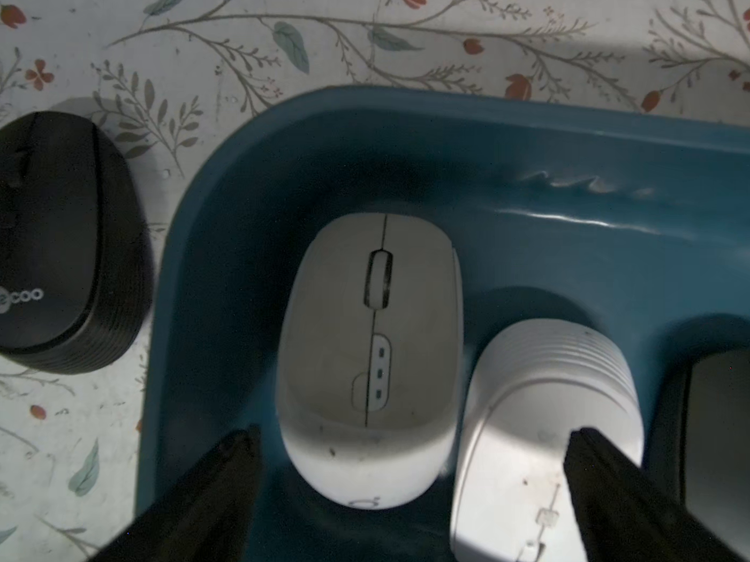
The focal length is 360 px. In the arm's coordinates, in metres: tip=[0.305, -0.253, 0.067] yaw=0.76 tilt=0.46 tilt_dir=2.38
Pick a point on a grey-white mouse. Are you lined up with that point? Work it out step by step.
Grey-white mouse: pixel (370, 346)
Going straight down, the gripper lands at: (409, 414)
Gap right in the image ≈ -0.013 m
Gap up in the image ≈ 0.019 m
Image right, in the arm's axes = (cos(yaw), sin(yaw)) = (cos(0.76), sin(0.76)) = (0.725, 0.689)
Image up, in the arm's axes = (-sin(yaw), cos(yaw)) = (-0.689, 0.725)
Move = gap right × image right + gap up × image up = -0.013 × (0.725, 0.689) + 0.019 × (-0.689, 0.725) = (-0.023, 0.005) m
New position = tip + move = (0.305, -0.253) + (-0.023, 0.005) = (0.282, -0.248) m
Distance to move = √((-0.023)² + 0.005²) = 0.024 m
Lined up (within 0.02 m)? 0.024 ≥ 0.02, so no
